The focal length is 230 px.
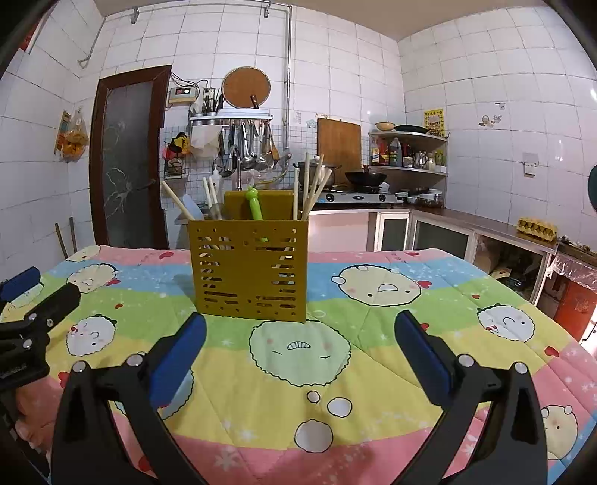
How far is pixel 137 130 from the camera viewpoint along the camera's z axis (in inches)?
47.66

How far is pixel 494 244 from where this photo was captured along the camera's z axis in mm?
1055

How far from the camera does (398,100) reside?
1923 millimetres

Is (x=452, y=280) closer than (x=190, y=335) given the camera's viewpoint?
No

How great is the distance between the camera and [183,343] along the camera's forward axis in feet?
0.269

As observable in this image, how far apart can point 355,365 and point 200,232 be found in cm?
23.6

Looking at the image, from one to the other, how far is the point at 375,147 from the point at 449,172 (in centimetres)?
73.4

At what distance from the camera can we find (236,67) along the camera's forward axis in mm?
1325

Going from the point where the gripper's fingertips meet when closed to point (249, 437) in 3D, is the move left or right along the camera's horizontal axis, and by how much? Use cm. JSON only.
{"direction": "left", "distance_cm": 3.9}

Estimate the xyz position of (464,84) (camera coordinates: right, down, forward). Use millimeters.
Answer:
(1453, -1407, 1239)

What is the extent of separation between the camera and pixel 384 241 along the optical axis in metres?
1.524

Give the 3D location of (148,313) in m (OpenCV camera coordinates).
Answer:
(-0.222, 0.100, 0.274)

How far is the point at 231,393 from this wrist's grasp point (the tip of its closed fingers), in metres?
0.122

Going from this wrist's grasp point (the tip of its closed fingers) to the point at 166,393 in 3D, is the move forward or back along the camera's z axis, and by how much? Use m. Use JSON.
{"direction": "back", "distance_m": 0.068}

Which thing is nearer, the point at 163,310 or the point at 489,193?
the point at 163,310

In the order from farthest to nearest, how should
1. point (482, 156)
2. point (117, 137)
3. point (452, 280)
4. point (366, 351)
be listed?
point (482, 156)
point (117, 137)
point (452, 280)
point (366, 351)

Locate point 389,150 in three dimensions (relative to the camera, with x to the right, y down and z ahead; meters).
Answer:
(0.823, -0.861, 1.859)

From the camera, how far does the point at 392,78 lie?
72.03 inches

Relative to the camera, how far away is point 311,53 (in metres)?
1.485

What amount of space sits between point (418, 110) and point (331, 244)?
5.738 feet

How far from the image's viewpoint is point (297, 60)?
1.470 metres

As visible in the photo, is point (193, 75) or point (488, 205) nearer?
point (193, 75)

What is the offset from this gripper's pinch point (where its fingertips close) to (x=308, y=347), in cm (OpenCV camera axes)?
(0.8, 7.7, 10.8)

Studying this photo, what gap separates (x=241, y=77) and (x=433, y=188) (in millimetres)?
1903

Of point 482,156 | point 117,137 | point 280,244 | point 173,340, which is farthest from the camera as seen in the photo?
point 482,156

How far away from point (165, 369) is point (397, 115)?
8.520 feet

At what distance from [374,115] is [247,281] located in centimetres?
219.2
